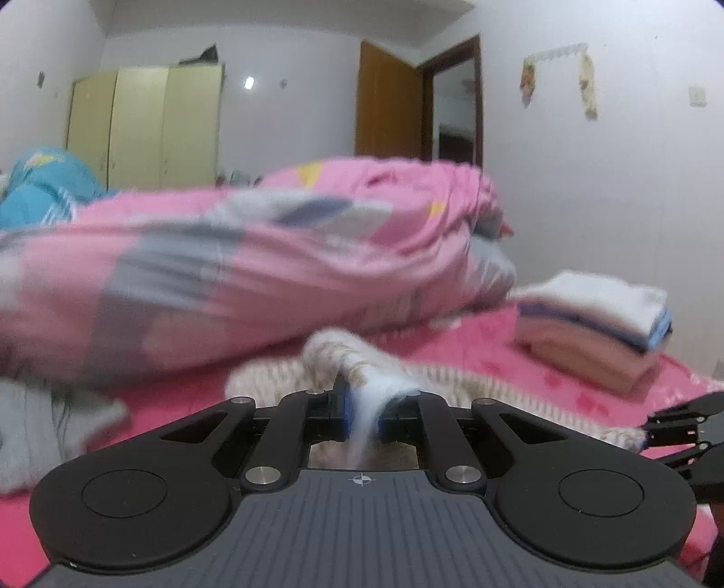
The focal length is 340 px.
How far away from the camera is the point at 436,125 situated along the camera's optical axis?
6.662 ft

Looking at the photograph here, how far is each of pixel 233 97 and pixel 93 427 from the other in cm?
202.2

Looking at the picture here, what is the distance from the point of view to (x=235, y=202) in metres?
0.408

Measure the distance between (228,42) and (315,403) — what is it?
7.710 ft

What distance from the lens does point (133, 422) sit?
1.123ft

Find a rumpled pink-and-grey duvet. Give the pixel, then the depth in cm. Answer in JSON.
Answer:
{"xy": [254, 272], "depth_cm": 38.5}

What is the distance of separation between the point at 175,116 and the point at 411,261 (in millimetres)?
1536

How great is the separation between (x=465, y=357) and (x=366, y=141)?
1646 mm

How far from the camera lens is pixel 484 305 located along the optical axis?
786 mm

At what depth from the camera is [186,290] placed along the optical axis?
0.352 metres

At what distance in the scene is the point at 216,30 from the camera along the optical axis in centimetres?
146.3

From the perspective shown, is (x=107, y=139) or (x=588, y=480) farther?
(x=107, y=139)

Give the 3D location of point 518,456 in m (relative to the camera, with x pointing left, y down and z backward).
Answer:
(-0.035, 0.033, -0.064)

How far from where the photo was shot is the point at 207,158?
4.817 feet

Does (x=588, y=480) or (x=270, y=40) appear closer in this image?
(x=588, y=480)

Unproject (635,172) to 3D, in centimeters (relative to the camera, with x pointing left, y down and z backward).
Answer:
(-105.2, -50.8, -88.9)

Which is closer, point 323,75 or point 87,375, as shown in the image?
point 87,375

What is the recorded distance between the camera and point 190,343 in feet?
1.222
